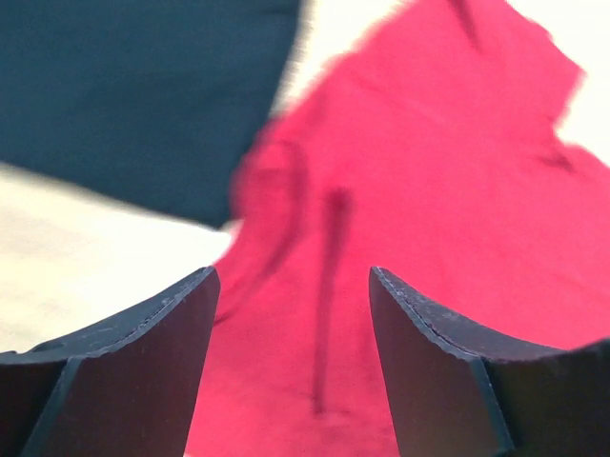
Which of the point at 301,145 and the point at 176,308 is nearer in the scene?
the point at 176,308

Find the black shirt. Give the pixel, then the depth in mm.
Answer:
(133, 86), 286 mm

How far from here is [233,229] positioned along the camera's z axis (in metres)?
0.304

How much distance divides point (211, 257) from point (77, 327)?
0.367ft

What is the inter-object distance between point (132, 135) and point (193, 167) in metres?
0.051

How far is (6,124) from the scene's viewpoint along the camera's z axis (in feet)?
0.890

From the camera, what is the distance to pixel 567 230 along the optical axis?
340 mm

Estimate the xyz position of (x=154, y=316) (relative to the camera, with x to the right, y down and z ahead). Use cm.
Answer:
(-3.9, 2.1, 9.4)

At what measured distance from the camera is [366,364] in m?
0.301

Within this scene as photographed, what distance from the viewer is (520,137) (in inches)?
13.52

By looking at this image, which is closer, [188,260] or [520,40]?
[188,260]

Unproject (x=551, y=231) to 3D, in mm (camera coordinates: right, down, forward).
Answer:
(223, -2, 338)

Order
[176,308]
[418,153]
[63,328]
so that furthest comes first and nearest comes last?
[418,153] > [63,328] > [176,308]

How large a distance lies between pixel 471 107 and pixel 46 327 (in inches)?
15.77

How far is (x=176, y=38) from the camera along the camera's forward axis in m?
0.294

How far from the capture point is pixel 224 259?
0.298 m

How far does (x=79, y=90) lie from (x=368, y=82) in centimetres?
23.3

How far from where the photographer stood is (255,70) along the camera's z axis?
0.303 metres
